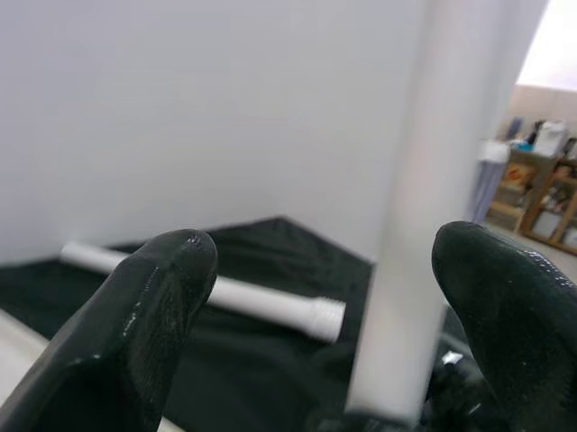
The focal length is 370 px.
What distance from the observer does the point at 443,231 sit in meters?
0.097

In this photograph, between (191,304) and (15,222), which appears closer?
(191,304)

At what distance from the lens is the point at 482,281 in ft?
0.253

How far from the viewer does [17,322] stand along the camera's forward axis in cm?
41.3

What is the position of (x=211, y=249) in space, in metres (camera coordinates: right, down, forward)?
(-0.022, 0.009, 0.095)

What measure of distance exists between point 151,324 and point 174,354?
1.5cm

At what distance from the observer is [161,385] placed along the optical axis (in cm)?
6.7

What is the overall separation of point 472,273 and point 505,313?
0.041 feet

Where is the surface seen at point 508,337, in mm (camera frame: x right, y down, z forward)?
(40, 23, 69)

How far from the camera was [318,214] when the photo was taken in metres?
0.862

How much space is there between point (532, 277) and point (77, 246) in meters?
0.576

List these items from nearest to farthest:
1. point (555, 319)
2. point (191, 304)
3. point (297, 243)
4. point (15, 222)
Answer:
point (555, 319)
point (191, 304)
point (15, 222)
point (297, 243)

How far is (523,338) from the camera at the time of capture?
6.5 centimetres

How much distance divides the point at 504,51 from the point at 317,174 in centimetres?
67.7

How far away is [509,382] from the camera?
0.068m

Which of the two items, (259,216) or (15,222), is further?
(259,216)

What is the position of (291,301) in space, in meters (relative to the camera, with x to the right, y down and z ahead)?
(-0.006, 0.110, 0.468)

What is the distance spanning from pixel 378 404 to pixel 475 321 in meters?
0.108

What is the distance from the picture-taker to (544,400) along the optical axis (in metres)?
0.061

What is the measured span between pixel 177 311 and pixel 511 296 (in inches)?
2.54

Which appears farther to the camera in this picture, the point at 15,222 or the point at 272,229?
the point at 272,229

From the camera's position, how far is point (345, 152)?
82.6 centimetres

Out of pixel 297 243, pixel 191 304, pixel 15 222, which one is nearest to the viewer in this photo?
pixel 191 304
